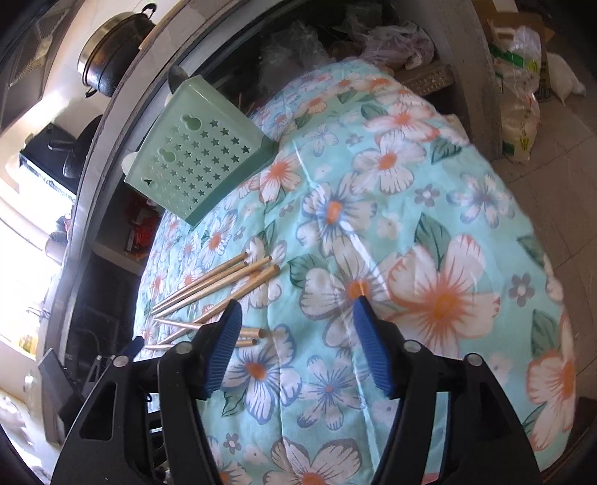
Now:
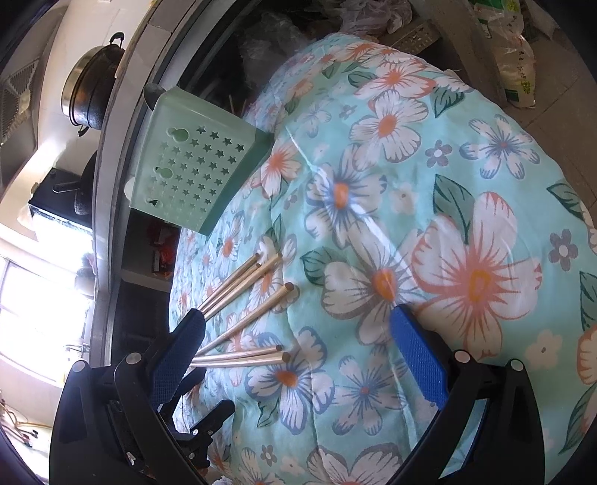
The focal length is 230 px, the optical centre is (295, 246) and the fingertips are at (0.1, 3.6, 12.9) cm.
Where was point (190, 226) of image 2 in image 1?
[179, 213]
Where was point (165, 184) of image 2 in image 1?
[165, 167]
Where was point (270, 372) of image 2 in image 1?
[241, 363]
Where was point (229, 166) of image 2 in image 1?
[231, 164]
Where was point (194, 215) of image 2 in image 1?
[185, 203]
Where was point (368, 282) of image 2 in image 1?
[343, 288]
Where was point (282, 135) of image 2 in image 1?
[288, 146]
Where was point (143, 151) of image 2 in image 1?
[152, 130]
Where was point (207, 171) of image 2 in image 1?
[209, 164]
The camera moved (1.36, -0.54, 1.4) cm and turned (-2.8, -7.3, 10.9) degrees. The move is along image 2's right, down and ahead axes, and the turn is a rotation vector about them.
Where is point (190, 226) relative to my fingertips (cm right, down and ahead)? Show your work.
In image 1: (179, 213)
Lens distortion: too large to triangulate
Depth ~ 32.5 cm
Right of the camera ~ -16.1 cm
Down from the camera ~ -3.1 cm
Offset = (right, down, depth) - fingertips = (-16.1, -3.1, 32.5) - (0.1, 3.6, 12.9) = (-16.2, -6.7, 19.6) cm
Between the fingers? no
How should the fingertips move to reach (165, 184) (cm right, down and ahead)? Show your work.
In image 1: (165, 167)
Lens distortion: too large to triangulate
Depth ~ 25.8 cm
Right of the camera ~ -17.0 cm
Down from the camera ~ -8.2 cm
Offset = (right, down, depth) - fingertips = (-17.0, -8.2, 25.8) - (0.1, 3.6, 12.9) = (-17.1, -11.8, 12.9) cm
Between the fingers? no
